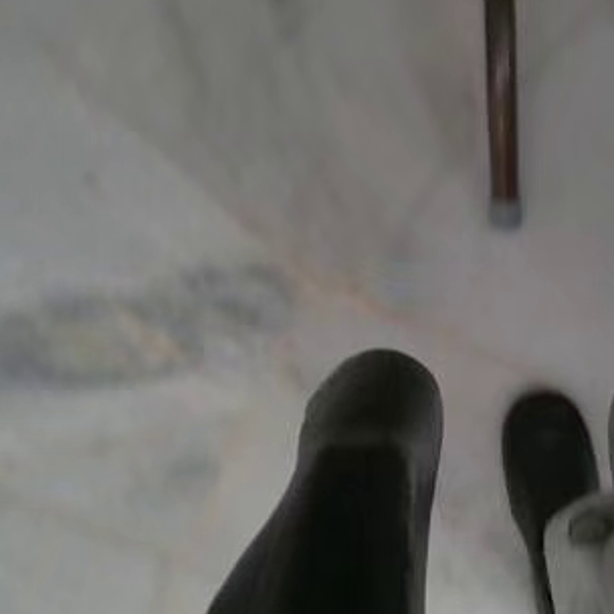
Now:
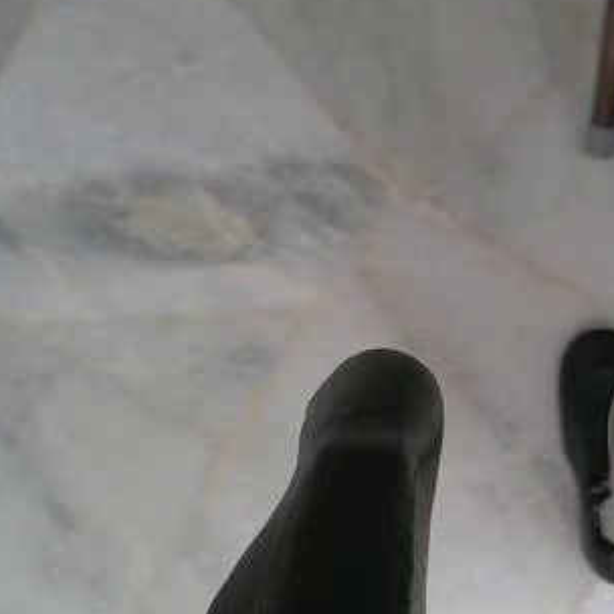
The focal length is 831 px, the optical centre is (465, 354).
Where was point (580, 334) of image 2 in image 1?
[517, 401]
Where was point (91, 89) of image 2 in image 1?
[0, 225]
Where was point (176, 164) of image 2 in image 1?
[92, 288]
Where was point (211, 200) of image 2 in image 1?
[130, 320]
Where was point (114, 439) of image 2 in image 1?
[60, 570]
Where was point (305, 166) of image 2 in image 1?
[221, 274]
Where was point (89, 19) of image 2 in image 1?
out of view
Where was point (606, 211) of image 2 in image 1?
[520, 279]
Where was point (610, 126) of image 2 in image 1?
[512, 197]
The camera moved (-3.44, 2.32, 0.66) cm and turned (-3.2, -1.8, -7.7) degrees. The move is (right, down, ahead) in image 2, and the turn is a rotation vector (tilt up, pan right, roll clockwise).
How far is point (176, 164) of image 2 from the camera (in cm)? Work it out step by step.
Match in image 1: (92, 288)
Lens distortion: small
Corrected for the turn = (92, 288) rotated by (3.2, 1.8, 7.7) degrees = (135, 195)
Disparity in x = 135 - 176 = -41 px
Pixels from centre = 135 - 465 = -330 px
Depth = (focal length * move right - pixels from centre * move ahead) / disparity = (831 * (-3.44) - (-330) * 0.66) / (-41) = (-2858.64 - (-217.8)) / (-41) = -2640.84 / (-41) = 64.4 cm
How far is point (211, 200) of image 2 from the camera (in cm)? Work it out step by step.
Match in image 1: (130, 320)
Lens distortion: small
Corrected for the turn = (130, 320) rotated by (3.2, 1.8, 7.7) degrees = (169, 232)
Disparity in x = 169 - 211 = -42 px
Pixels from centre = 169 - 465 = -296 px
Depth = (focal length * move right - pixels from centre * move ahead) / disparity = (831 * (-3.44) - (-296) * 0.66) / (-42) = (-2858.64 - (-195.36)) / (-42) = -2663.28 / (-42) = 63.4 cm
